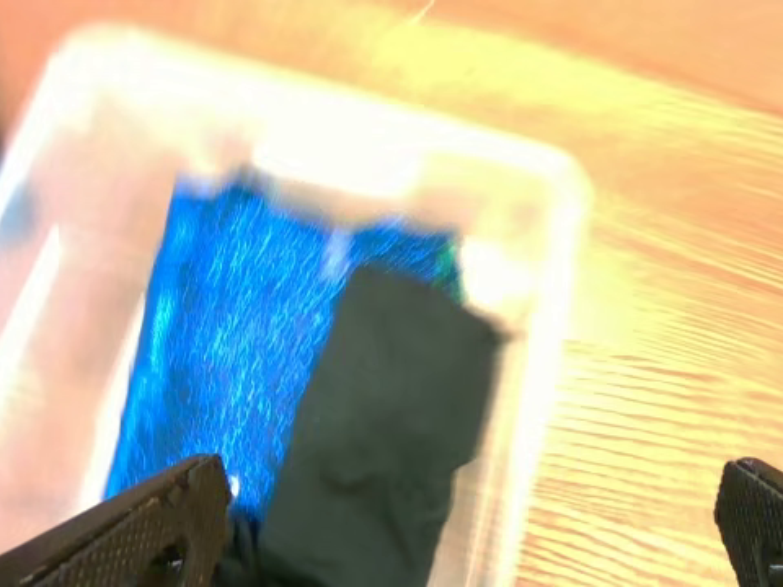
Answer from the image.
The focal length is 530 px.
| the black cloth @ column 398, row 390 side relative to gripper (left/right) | left |
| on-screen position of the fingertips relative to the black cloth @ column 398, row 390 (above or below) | below |
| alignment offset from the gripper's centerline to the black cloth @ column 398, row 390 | 4.3 centimeters left, 10.7 centimeters down |
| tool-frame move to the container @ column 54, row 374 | 27.2 centimeters left, 11.9 centimeters down, 21.3 centimeters forward |
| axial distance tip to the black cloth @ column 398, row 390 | 18.1 centimeters |
